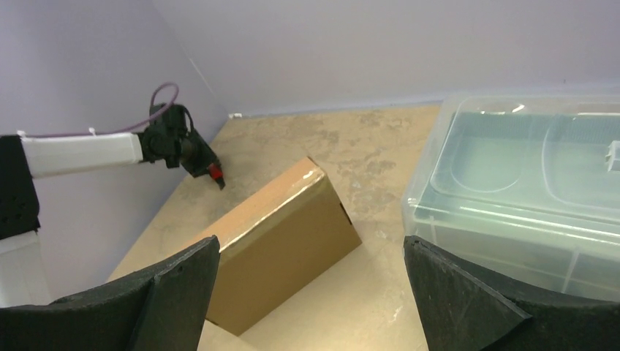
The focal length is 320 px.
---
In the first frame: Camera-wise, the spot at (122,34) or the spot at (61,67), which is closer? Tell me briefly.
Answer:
The spot at (61,67) sits closer.
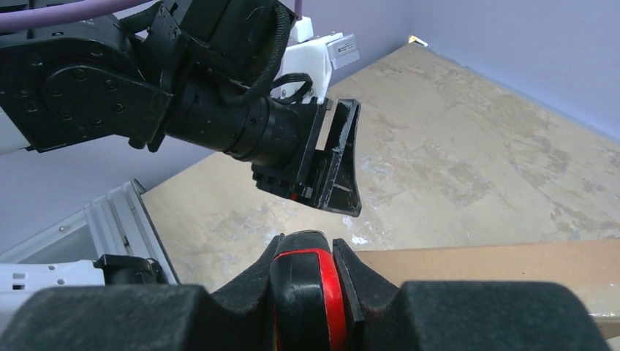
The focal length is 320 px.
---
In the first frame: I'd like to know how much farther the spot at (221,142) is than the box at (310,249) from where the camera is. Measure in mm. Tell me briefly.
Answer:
That's about 479 mm.
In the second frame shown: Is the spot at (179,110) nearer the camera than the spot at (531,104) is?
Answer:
Yes
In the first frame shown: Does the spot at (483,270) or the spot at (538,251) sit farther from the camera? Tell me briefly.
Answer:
The spot at (538,251) sits farther back.
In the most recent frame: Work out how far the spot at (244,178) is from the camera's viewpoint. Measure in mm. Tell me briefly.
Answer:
581 mm.
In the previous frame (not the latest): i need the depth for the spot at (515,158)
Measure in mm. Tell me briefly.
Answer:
It's about 299 mm away.
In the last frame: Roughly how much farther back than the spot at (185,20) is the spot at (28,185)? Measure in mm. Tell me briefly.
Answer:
The gap is 316 mm.
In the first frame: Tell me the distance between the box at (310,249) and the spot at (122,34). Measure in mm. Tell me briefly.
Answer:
Looks like 723 mm.
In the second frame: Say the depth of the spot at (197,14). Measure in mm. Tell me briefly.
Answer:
Roughly 175 mm.
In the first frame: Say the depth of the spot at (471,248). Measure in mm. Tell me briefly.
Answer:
Maybe 304 mm.
